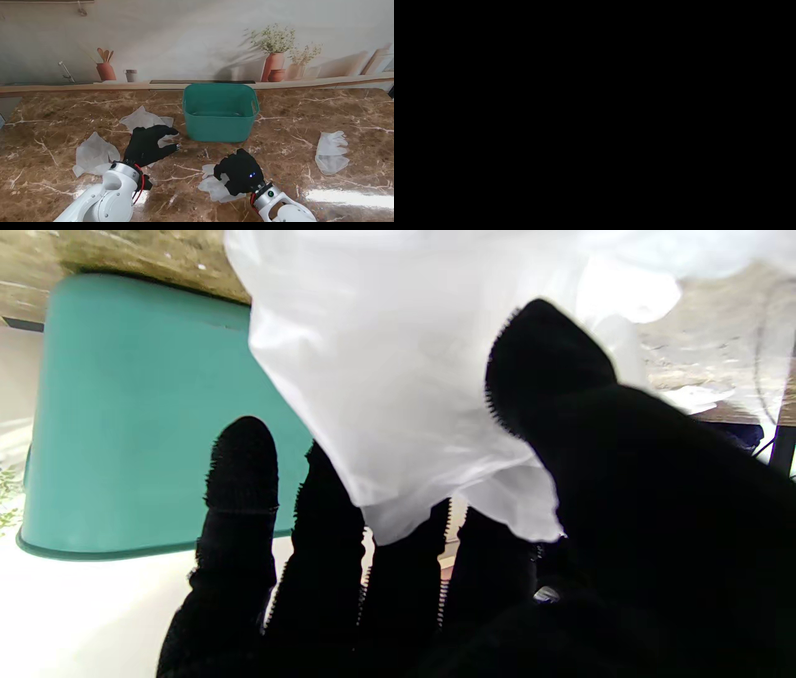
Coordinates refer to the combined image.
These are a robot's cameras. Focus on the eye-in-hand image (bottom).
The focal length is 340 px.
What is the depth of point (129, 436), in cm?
17.6
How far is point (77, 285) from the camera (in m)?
0.167
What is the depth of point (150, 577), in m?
0.532
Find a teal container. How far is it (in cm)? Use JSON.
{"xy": [143, 417], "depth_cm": 17.8}
